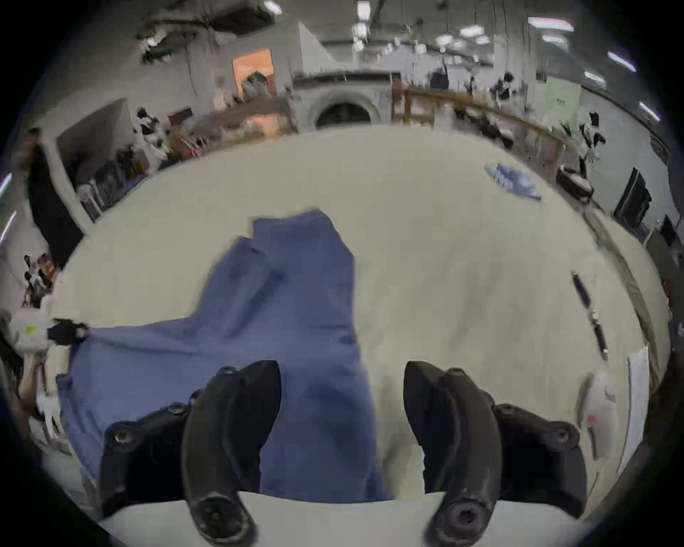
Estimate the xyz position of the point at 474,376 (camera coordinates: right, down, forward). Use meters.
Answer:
(0.112, 0.086, 0.132)

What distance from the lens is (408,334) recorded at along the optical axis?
0.165 metres

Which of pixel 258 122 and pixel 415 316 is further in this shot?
pixel 258 122

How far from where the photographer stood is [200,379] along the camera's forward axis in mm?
145

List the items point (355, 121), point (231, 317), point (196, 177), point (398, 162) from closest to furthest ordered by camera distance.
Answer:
point (231, 317)
point (398, 162)
point (196, 177)
point (355, 121)

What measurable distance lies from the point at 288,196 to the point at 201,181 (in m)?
0.357

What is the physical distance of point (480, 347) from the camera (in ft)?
0.483

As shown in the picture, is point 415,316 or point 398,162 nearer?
point 415,316

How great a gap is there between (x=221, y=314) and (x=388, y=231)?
21.8 centimetres

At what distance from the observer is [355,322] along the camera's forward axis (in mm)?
176

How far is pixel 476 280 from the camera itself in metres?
0.191

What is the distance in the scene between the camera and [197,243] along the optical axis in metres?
0.270

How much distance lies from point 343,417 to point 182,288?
248 mm

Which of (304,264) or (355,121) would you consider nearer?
(304,264)

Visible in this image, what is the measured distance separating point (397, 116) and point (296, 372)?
56.92 inches

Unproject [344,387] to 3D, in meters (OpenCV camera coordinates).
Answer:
(0.002, 0.087, 0.139)

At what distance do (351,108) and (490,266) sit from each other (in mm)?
1276

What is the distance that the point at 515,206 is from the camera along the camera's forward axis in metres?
0.278

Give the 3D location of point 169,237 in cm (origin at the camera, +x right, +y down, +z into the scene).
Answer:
(-33.1, -6.9, 29.3)

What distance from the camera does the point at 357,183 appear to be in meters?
0.332

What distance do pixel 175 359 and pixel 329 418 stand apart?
0.570 ft

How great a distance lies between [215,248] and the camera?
0.843ft

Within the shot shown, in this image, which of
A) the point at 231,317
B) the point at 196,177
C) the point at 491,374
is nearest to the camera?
the point at 491,374
